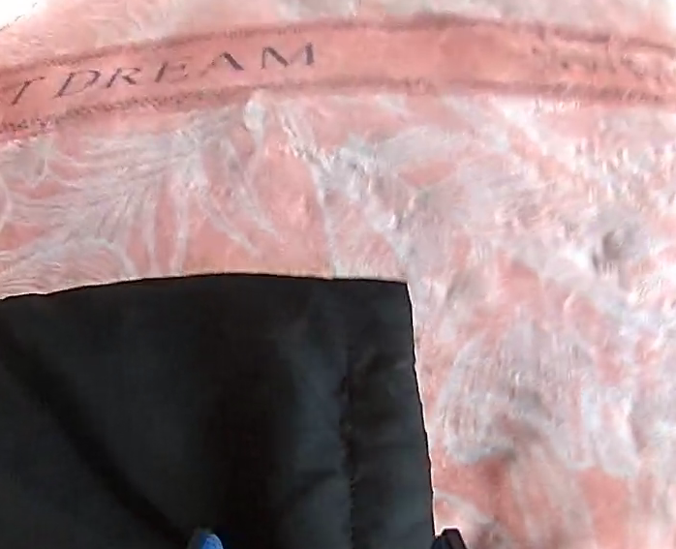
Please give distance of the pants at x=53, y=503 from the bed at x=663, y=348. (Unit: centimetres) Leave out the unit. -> 26.8
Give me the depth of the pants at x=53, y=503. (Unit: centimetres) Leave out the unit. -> 18.5
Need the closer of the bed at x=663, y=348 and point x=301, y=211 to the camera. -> bed at x=663, y=348
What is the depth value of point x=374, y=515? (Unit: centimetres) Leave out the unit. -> 18.2
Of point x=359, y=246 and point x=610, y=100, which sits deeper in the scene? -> point x=610, y=100
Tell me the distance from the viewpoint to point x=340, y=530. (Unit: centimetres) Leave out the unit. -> 17.6
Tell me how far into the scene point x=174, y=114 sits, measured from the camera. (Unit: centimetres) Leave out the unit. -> 37.9
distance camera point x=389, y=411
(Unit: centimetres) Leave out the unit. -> 21.0
